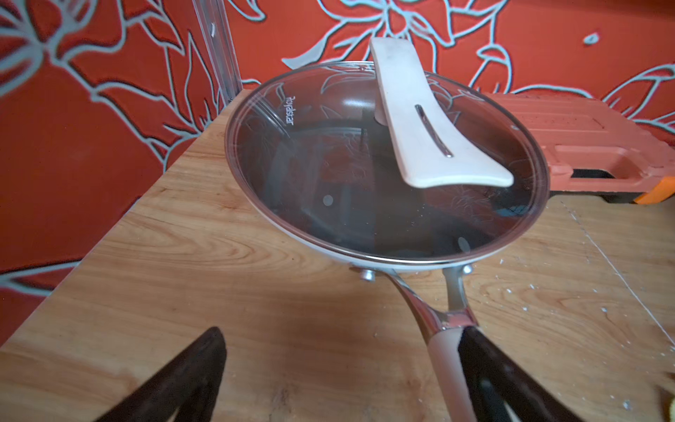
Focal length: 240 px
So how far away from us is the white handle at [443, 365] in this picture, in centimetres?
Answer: That's 11.7 cm.
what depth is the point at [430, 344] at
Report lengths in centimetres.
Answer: It's roughly 12.5 cm from the lens.
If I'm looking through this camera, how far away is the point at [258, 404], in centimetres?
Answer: Around 17.0 cm.
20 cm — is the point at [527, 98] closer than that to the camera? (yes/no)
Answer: no
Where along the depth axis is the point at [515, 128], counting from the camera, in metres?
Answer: It's roughly 0.255 m from the lens.
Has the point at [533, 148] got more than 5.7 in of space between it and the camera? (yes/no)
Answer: yes
